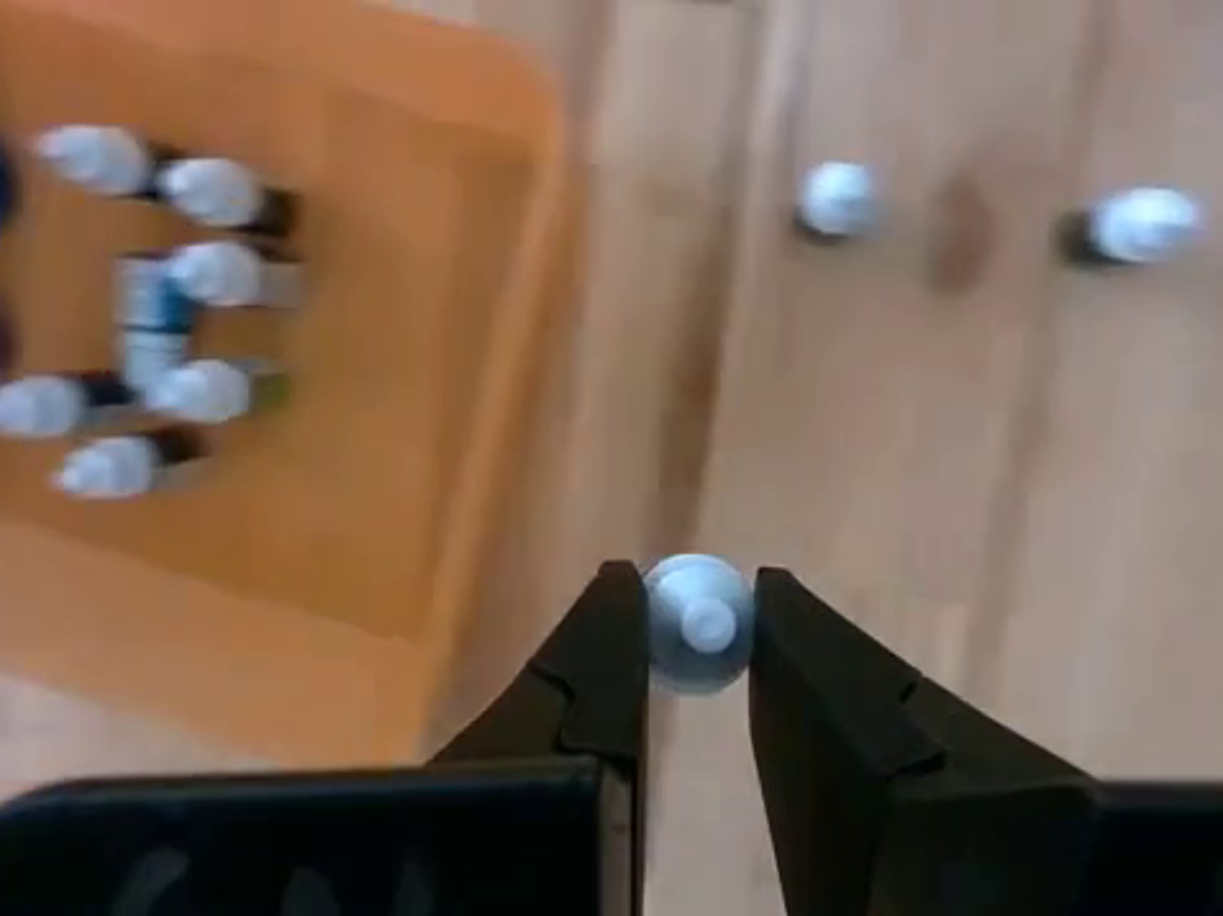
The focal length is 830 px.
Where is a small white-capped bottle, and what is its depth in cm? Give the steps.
Pixel: (224, 273)
Endpoints: (235, 242), (235, 306)
Span in the image = 306 − 242 = 64 px
Actual span ≈ 1.7 cm
Distance from the camera = focal length × actual span / span in the image = 830 × 1.7 / 64 = 22.0 cm
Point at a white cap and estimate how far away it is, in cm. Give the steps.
Pixel: (834, 201)
Endpoints: (801, 198), (873, 198)
Span in the image = 873 − 801 = 72 px
Actual span ≈ 1.9 cm
Distance from the camera = focal length × actual span / span in the image = 830 × 1.9 / 72 = 21.9 cm
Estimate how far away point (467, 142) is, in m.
0.249
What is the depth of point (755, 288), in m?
0.251
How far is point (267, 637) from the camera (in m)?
0.280
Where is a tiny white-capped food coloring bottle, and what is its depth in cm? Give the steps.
Pixel: (111, 162)
Endpoints: (90, 190), (118, 127)
Span in the image = √((118 − 90)² + (190 − 127)²) = 69 px
Actual span ≈ 1.9 cm
Distance from the camera = focal length × actual span / span in the image = 830 × 1.9 / 69 = 22.9 cm
